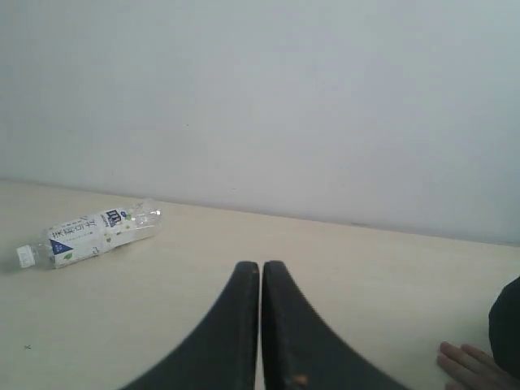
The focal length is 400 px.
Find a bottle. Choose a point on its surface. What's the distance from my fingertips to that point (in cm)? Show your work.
Where the fingertips would meet: pixel (263, 292), depth ≈ 12.0 cm
Bottle: pixel (89, 236), depth ≈ 60.8 cm
Ahead = object depth − fingertip depth = 60.8 − 12.0 = 48.8 cm
Right of the fingertips ≈ -25.6 cm
Down from the fingertips ≈ 5.2 cm
Total distance = √(ahead² + right² + down²) = √(48.8² + (-25.6)² + 5.2²) = 55.4 cm
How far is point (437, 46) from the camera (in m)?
0.63
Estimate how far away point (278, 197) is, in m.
0.79
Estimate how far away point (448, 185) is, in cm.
73.6
